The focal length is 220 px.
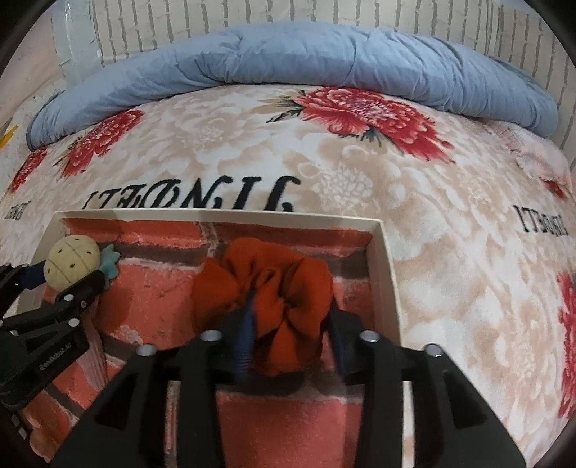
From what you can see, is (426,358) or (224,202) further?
(224,202)

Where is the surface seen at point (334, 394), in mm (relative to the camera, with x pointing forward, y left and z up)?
(103, -26, -92)

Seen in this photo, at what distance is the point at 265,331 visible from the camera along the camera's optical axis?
9.6 centimetres

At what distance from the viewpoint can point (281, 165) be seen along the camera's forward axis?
21.5 cm

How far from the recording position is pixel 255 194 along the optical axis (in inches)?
7.62

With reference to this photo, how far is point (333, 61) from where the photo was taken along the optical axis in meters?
0.34

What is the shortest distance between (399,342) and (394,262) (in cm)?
6.9

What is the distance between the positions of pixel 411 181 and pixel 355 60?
12.87 inches

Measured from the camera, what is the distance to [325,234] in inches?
5.83

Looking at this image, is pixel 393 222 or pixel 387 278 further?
pixel 393 222

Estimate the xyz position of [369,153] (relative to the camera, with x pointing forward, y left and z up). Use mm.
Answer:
(220, -89, 90)

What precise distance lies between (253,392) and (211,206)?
0.15 meters

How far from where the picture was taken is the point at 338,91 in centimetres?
37.2

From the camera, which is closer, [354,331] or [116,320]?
[354,331]

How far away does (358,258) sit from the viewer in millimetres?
154

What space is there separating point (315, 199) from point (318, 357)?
13.0 cm

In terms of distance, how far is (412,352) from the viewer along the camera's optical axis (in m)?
0.07

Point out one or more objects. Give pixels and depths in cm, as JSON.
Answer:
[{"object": "orange scrunchie", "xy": [266, 284], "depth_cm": 10.7}]
